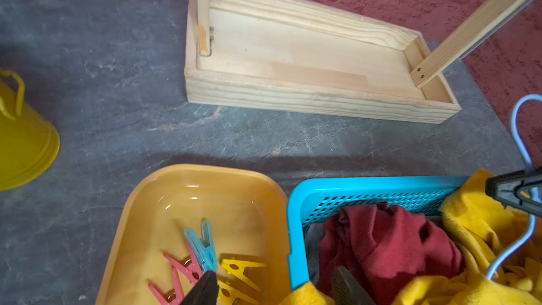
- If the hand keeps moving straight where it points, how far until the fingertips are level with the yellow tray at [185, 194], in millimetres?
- 140 mm
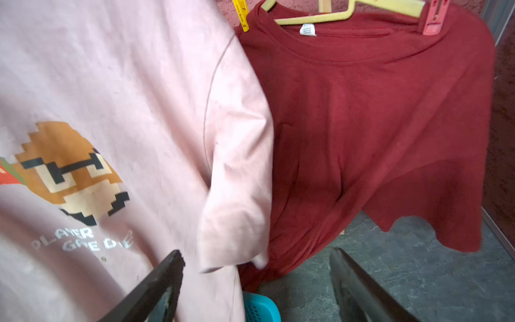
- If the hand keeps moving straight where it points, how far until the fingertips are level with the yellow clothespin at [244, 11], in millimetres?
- 348 mm
